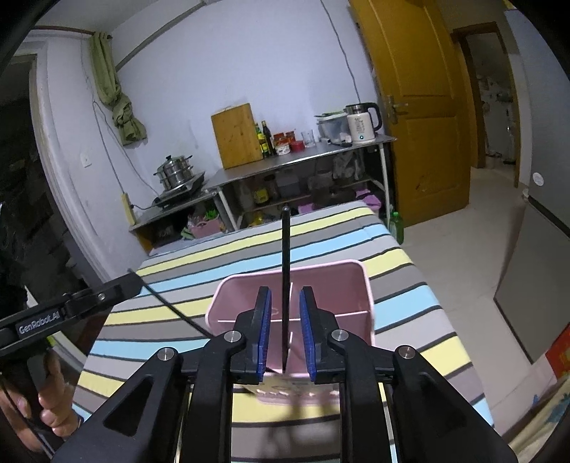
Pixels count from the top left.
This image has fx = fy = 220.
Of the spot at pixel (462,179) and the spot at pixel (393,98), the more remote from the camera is the spot at pixel (462,179).
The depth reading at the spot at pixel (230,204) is 1.33m.
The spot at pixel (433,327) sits 0.23m from the camera.
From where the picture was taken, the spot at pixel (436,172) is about 1.29m away.
